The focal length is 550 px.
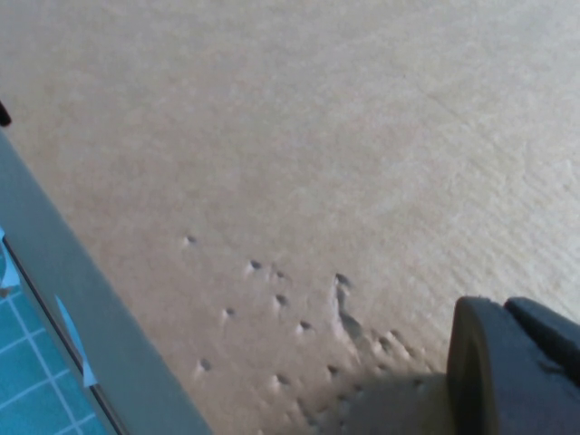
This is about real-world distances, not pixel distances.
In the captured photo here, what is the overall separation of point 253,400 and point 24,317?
34.6cm

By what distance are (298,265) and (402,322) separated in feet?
0.09

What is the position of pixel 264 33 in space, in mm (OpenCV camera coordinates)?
(-7, -66, 191)

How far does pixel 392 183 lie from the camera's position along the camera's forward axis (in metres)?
0.16

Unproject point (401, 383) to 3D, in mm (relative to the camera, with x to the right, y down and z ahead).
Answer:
(26, 35, 120)

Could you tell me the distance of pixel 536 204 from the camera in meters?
0.16

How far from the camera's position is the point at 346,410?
0.377 feet

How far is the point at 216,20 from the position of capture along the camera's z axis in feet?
0.63

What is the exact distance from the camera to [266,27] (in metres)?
0.19

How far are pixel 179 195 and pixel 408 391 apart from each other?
0.07 meters

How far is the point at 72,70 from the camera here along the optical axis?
168 millimetres

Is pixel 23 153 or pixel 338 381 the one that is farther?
pixel 23 153

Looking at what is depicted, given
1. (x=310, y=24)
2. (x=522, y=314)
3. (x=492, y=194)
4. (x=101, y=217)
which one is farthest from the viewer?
(x=310, y=24)

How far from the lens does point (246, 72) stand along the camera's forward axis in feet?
0.58

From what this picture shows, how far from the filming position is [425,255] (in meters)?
0.14

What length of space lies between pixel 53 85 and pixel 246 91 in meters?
0.06

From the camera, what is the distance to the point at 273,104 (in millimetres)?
170

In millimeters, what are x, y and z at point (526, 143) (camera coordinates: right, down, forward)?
(76, -25, 173)

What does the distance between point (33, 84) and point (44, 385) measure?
0.28 meters

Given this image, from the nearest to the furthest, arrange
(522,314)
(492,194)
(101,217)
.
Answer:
(522,314) → (101,217) → (492,194)

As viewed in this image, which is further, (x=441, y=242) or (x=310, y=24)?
(x=310, y=24)
